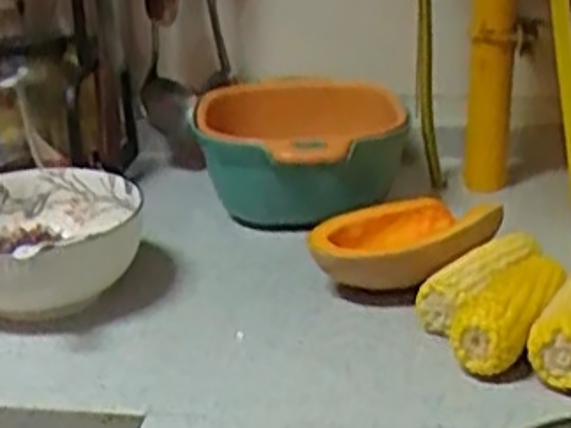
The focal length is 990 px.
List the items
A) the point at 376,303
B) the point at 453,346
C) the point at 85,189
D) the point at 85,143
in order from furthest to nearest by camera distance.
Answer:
1. the point at 85,143
2. the point at 85,189
3. the point at 376,303
4. the point at 453,346

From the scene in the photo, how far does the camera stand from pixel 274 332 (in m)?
0.954

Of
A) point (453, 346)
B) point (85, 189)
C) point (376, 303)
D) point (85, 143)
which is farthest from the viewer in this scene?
point (85, 143)

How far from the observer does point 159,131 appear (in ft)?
4.556

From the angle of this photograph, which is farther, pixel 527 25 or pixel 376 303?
pixel 527 25

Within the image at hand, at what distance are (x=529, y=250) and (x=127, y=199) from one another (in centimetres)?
41.4

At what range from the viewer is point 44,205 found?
1.076 metres

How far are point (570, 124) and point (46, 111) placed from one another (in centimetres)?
66.5

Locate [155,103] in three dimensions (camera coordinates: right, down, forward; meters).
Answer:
(-0.180, -0.154, 1.387)

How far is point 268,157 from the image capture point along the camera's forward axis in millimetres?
1097

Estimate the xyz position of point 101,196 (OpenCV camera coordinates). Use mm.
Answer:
(-195, -19, 1059)

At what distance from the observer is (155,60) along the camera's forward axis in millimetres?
1382

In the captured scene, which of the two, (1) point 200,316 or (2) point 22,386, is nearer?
(2) point 22,386

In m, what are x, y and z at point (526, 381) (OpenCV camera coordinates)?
(0.190, 0.133, 0.776)

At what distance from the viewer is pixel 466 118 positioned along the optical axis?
4.344 feet

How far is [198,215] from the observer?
1.348 m

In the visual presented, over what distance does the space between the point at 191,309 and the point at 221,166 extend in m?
0.240

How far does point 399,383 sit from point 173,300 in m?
0.259

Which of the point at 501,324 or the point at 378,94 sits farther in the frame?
the point at 378,94

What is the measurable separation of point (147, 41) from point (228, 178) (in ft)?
1.059

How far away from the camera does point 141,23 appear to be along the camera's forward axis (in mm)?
1358

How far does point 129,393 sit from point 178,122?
2.037 feet

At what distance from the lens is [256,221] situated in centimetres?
111.8
